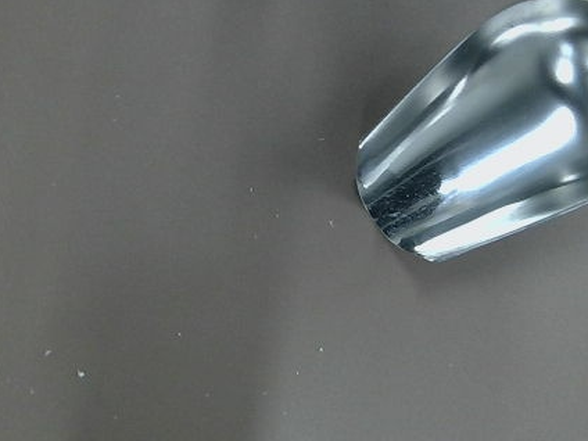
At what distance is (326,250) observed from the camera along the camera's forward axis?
0.319 meters

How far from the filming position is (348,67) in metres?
0.322

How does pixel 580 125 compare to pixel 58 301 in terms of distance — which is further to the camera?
pixel 58 301

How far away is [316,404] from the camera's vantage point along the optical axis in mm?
317

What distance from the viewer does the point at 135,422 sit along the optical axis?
1.057 feet

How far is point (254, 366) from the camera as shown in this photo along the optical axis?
1.048 ft

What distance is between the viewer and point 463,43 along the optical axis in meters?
0.289

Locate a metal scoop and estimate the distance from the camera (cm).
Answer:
(513, 122), 29.2 cm

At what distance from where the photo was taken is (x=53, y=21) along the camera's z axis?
0.332 metres

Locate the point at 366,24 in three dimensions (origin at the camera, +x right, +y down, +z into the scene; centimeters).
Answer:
(3.7, -10.0, 32.3)

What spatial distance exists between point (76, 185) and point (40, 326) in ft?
0.233

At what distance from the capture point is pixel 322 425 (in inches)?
12.46

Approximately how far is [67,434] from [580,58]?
0.989 ft

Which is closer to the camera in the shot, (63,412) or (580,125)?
(580,125)

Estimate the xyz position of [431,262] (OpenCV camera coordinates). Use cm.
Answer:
(6.9, 2.1, 31.6)

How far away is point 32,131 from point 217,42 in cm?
10.2

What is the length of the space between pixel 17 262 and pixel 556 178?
0.264 m
